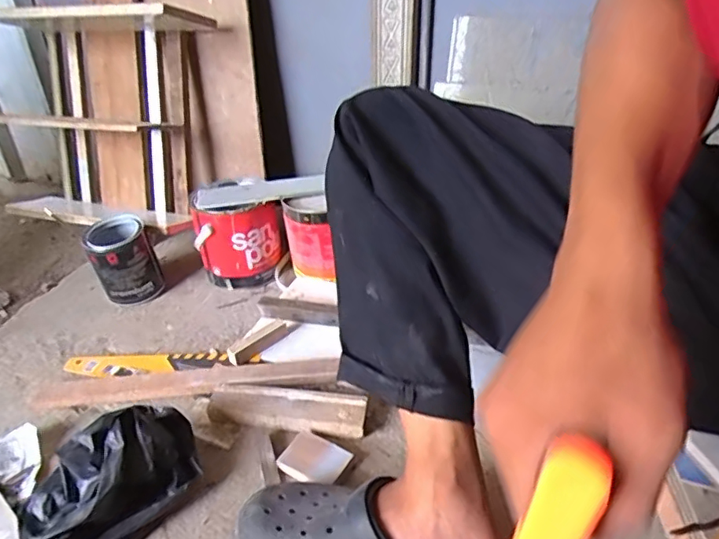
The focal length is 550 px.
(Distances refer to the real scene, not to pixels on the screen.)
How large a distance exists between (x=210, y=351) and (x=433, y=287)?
0.469m

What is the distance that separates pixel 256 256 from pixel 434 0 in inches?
20.50

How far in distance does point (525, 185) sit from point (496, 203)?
31mm

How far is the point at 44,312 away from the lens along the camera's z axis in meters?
0.989

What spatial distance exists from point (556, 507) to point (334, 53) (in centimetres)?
109.3

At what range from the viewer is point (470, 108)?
0.579m

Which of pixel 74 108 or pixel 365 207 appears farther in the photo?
pixel 74 108

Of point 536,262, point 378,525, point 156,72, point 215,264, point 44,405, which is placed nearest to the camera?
point 378,525

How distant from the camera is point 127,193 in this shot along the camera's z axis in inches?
48.57

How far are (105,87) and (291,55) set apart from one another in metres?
0.396

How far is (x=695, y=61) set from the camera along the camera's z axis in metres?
0.313

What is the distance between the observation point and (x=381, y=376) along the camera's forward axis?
1.795ft

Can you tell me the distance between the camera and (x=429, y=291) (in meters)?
0.531

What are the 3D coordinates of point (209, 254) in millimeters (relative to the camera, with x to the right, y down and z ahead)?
(-273, -25, 995)

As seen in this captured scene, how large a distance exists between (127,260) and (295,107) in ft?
1.513

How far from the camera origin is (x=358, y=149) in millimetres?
570

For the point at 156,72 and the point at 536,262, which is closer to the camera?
the point at 536,262

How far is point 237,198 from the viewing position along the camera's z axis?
38.50 inches

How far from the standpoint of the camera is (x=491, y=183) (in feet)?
1.835

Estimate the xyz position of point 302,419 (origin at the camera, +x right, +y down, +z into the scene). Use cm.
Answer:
(-7.4, 19.4, 69.9)

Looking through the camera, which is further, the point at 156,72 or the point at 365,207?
the point at 156,72

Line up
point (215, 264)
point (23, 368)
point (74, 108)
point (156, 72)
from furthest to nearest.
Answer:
point (74, 108)
point (156, 72)
point (215, 264)
point (23, 368)

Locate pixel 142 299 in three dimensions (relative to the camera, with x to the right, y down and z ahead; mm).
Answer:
(-396, 56, 986)
